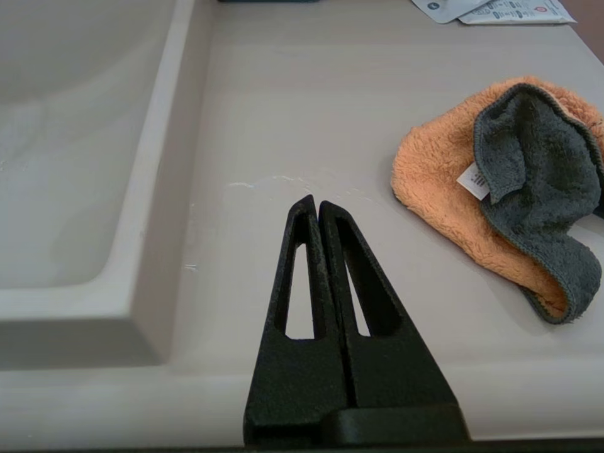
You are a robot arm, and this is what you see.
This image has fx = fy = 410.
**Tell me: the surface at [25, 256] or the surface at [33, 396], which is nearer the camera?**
the surface at [33, 396]

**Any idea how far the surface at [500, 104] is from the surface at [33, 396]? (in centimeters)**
30.7 cm

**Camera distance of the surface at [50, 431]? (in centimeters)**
19.3 cm

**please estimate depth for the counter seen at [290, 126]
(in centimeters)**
30.6 cm

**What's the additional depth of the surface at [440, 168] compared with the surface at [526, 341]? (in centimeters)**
4.0 cm

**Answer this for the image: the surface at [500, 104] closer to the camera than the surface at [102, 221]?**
yes

